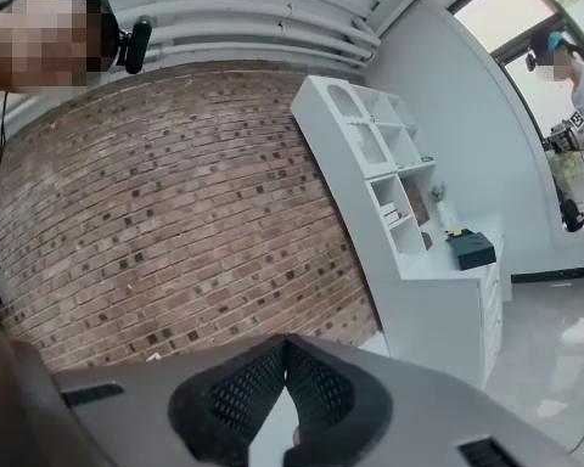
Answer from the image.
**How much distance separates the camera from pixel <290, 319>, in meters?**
Around 0.861 meters.

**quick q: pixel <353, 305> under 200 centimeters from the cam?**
Yes.

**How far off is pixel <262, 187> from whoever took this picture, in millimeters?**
Around 953 millimeters.

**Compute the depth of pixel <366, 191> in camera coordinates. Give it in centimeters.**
Around 82.6 centimeters.

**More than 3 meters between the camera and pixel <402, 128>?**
No.

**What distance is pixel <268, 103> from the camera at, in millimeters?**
Around 1098 millimeters.

